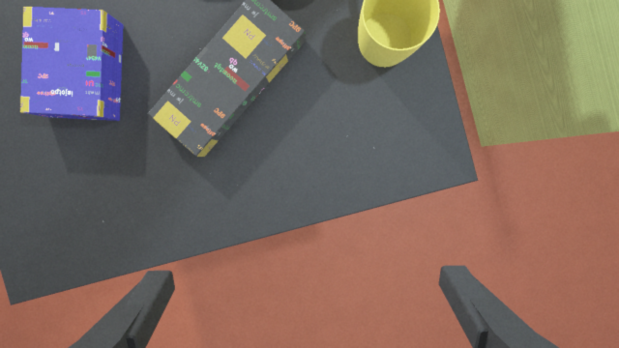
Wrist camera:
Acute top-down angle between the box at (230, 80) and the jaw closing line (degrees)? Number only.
48
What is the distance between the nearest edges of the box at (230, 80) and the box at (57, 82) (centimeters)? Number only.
5.0
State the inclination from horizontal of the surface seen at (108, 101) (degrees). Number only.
90
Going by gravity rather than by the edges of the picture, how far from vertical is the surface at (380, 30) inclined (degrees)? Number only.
90
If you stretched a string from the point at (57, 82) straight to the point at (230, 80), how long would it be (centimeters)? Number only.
19.7
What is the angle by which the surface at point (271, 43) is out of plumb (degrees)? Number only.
90
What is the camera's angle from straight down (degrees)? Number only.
2
